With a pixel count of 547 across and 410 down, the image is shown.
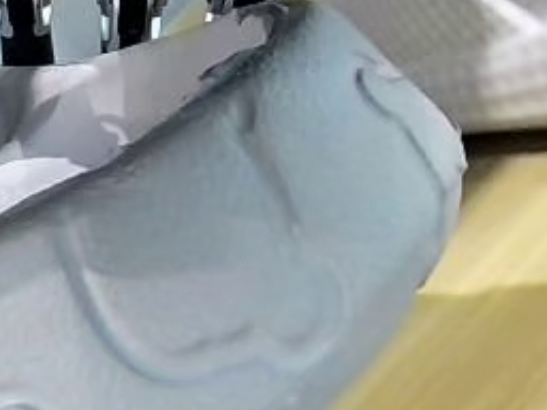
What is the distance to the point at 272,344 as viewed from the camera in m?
0.087

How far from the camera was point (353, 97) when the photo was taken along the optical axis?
94 mm

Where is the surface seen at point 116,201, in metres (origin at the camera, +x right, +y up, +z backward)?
(-0.018, 0.000, -0.079)

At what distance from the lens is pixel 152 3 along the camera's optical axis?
15.4 centimetres

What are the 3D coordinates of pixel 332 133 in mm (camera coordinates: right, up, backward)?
(7, 9, -91)

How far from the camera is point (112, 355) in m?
0.079

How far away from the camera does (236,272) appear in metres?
0.085

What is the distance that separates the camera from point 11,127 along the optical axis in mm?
150

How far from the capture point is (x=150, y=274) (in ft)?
0.264

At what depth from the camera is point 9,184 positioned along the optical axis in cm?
14.0

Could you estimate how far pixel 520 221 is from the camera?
221 mm

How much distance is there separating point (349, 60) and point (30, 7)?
3.46 inches

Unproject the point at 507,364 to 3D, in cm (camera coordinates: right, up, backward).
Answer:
(5.2, -3.7, -17.9)

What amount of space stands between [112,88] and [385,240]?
75mm

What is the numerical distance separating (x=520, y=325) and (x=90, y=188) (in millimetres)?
137

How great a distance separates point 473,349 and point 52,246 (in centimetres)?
13.6

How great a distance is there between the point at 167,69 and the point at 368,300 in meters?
0.067
